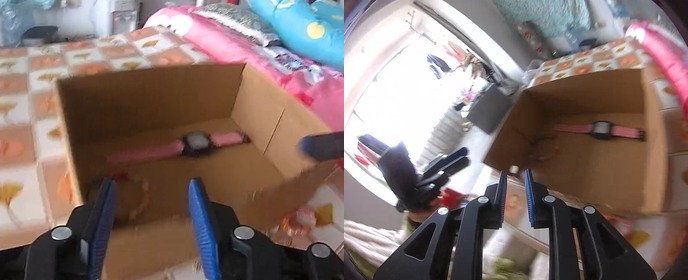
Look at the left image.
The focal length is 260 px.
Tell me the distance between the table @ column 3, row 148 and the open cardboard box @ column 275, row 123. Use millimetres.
411

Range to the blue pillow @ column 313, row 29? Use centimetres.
67.2

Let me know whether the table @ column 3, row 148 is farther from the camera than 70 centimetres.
No.

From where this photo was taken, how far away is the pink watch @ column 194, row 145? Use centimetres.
37.8

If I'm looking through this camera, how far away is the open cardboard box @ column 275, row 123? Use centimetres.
37.5

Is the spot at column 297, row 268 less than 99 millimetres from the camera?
Yes.

